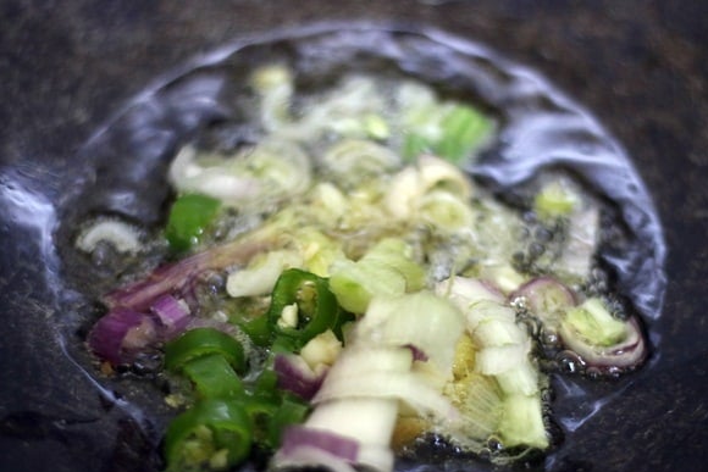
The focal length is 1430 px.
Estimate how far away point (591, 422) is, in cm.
26.7
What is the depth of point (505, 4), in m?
0.347
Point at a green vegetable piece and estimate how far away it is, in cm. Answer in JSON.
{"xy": [208, 439], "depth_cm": 25.2}
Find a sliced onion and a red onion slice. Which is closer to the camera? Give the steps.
Sliced onion: at (182, 275), depth ~ 28.1 cm
Red onion slice: at (319, 442), depth ~ 24.4 cm
Compare the depths: 24.4 < 28.1
Closer to the camera: red onion slice
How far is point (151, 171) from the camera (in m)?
0.311
